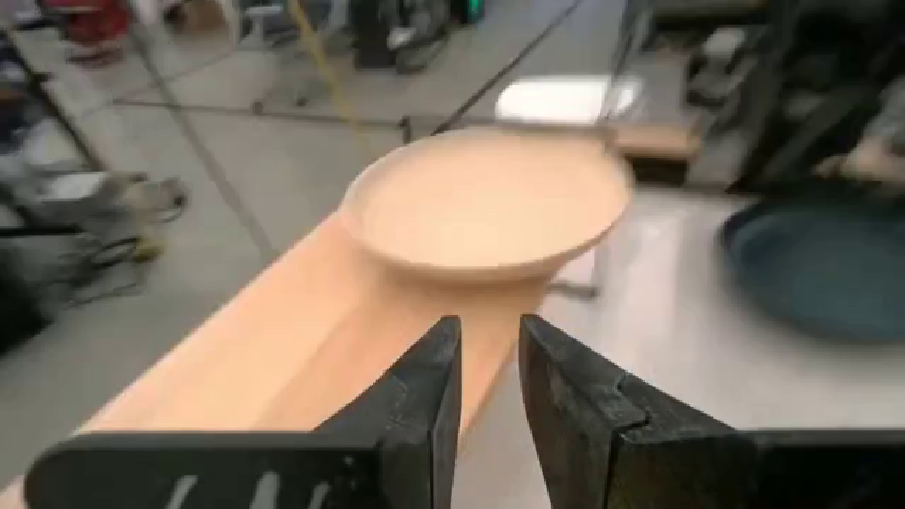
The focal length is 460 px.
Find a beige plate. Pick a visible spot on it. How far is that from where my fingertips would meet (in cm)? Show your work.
Where the fingertips would meet: pixel (498, 339), depth ≈ 11.0 cm
Beige plate: pixel (485, 202), depth ≈ 35.8 cm
Forward = object depth − fingertip depth = 35.8 − 11.0 = 24.8 cm
Right of the fingertips ≈ 1.3 cm
Down from the fingertips ≈ -6.3 cm
Straight-line distance = √(forward² + right² + down²) = √(24.8² + 1.3² + (-6.3)²) = 25.6 cm
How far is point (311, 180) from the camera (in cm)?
239.2
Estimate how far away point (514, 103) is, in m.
1.36
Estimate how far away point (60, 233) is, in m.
1.97
